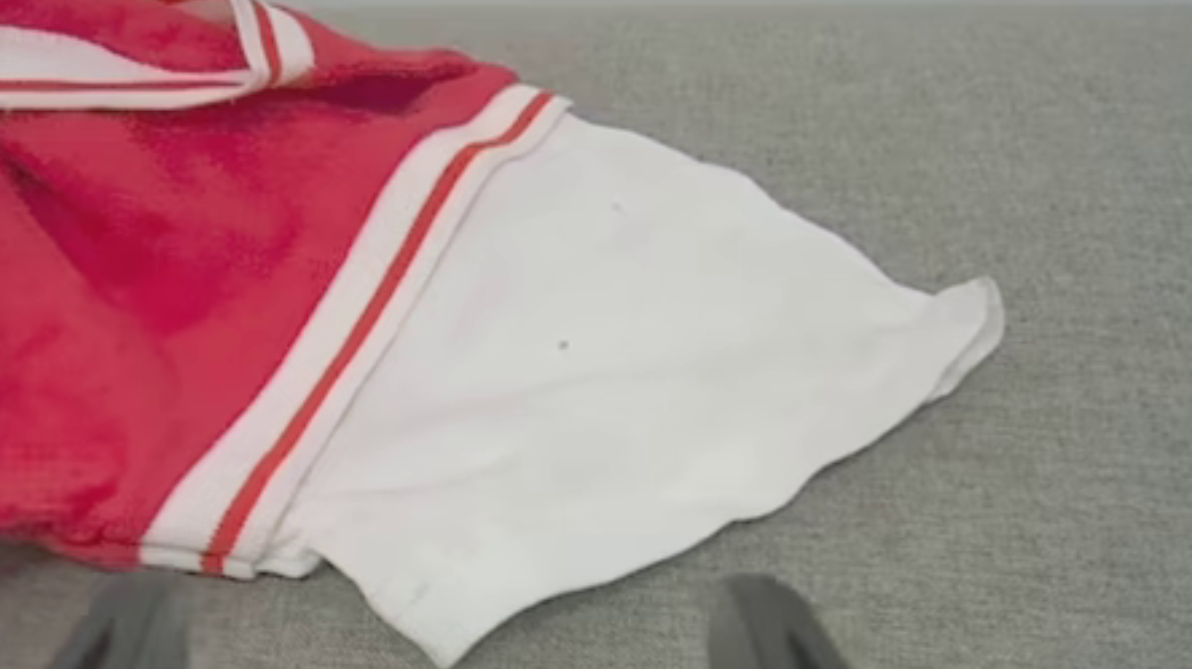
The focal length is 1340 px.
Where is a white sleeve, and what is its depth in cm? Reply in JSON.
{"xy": [653, 355], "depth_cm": 25.7}
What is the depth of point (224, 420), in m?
0.24
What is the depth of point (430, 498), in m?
0.23
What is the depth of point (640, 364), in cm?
25.6
